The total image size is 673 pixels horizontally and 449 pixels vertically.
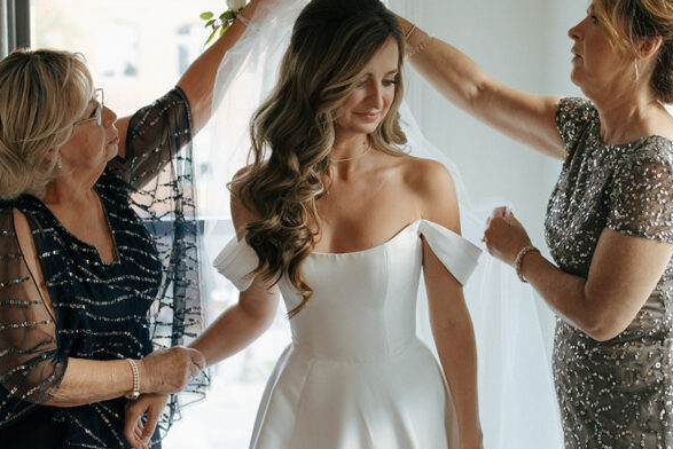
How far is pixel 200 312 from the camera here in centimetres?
201

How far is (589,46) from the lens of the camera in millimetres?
1757

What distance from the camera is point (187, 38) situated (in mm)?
2946

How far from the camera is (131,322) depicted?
1.84 m

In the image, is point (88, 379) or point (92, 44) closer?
point (88, 379)

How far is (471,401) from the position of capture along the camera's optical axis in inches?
71.5

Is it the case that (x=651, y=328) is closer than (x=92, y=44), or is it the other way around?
(x=651, y=328)

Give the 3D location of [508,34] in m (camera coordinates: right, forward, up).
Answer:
(0.53, 2.92, 0.58)

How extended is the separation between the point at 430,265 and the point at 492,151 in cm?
121

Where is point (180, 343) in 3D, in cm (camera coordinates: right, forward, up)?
(-32, 200, -25)

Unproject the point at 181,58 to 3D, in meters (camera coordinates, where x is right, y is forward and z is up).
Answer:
(-0.48, 2.97, 0.52)

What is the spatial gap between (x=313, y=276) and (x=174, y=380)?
1.16ft

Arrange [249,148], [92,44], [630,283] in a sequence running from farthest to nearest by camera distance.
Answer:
[92,44]
[249,148]
[630,283]

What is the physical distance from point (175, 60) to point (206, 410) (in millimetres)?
1153

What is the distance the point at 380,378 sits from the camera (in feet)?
5.84

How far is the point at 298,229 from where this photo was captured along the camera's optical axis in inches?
68.8

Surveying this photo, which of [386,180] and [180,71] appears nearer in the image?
[386,180]

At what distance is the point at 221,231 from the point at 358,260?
527 mm

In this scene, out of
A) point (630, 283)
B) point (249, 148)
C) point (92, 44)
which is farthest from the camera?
point (92, 44)

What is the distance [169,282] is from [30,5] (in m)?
1.30

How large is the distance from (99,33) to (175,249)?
1.21m

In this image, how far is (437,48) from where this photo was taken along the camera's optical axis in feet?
7.31

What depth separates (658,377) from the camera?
5.72ft
